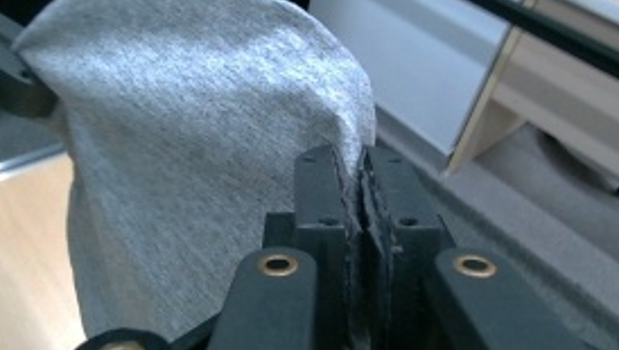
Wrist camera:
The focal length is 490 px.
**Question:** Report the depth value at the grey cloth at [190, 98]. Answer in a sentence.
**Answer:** I'd say 12.9 cm.

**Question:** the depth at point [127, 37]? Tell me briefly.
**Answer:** Roughly 14.3 cm.

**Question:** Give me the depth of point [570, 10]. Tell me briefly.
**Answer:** 119.1 cm.

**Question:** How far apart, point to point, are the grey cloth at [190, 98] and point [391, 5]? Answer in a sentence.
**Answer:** My estimate is 156.5 cm.

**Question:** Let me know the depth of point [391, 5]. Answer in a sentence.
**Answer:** I'd say 157.1 cm.

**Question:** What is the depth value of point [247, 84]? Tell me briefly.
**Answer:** Approximately 12.6 cm.

